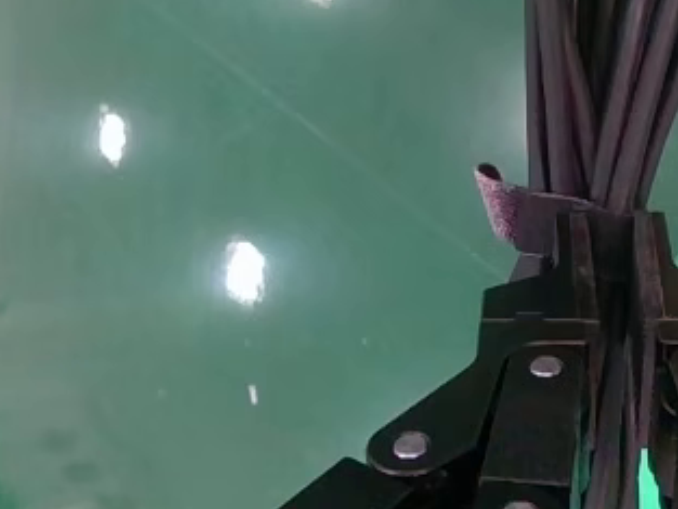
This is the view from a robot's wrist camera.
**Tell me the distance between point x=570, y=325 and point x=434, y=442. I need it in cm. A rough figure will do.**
3 cm

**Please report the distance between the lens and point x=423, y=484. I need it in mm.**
103 mm

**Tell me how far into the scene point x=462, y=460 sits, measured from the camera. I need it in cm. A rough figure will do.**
11 cm

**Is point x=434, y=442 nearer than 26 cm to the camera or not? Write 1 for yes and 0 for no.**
1

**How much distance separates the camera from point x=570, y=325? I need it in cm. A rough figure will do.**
13 cm

